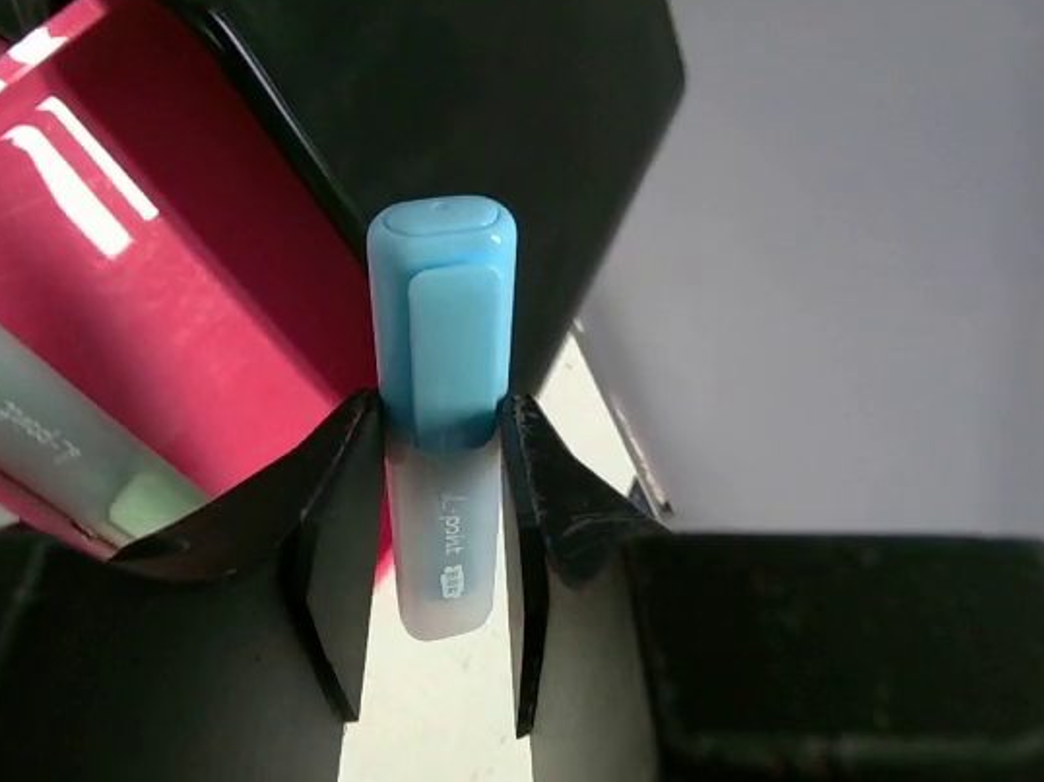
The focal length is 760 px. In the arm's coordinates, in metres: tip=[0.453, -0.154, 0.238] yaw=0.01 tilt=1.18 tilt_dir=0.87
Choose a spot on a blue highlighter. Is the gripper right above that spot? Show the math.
Blue highlighter: pixel (439, 253)
Spot straight below the gripper: (159, 366)
Offset right in the picture ≈ -0.022 m (measured in the arm's xy plane; from this camera angle, the point appears right of the landing spot)
Offset up in the picture ≈ 0.030 m
Picture right, in the arm's axes = (cos(yaw), sin(yaw)) = (cos(0.01), sin(0.01)) = (1.000, 0.010)
Picture up, in the arm's axes = (-sin(yaw), cos(yaw)) = (-0.010, 1.000)
Move = offset right × picture right + offset up × picture up = -0.022 × (1.000, 0.010) + 0.030 × (-0.010, 1.000) = (-0.022, 0.030) m
Target = tip + move = (0.453, -0.154) + (-0.022, 0.030) = (0.431, -0.124) m
Length of the move = √((-0.022)² + 0.030²) = 0.037 m
Lined up (within 0.02 m)? 0.037 ≥ 0.02, so no
